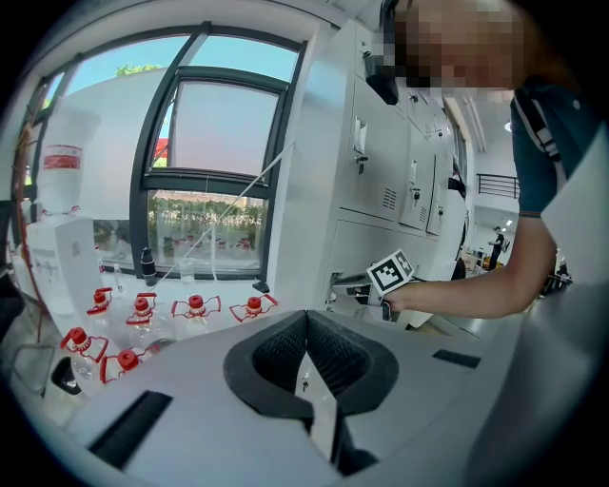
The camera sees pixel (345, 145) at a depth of 13.1in.
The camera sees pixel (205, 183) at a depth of 30.8in.
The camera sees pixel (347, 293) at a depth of 13.3in.
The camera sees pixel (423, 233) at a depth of 24.4in.
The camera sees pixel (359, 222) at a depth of 16.2in.
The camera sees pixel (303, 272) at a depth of 18.6in.
